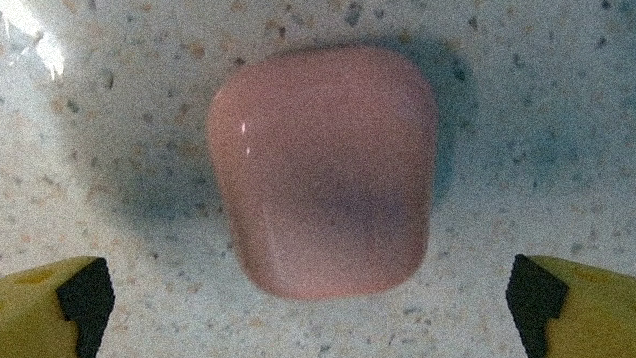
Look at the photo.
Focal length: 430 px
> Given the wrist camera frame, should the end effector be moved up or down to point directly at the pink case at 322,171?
up
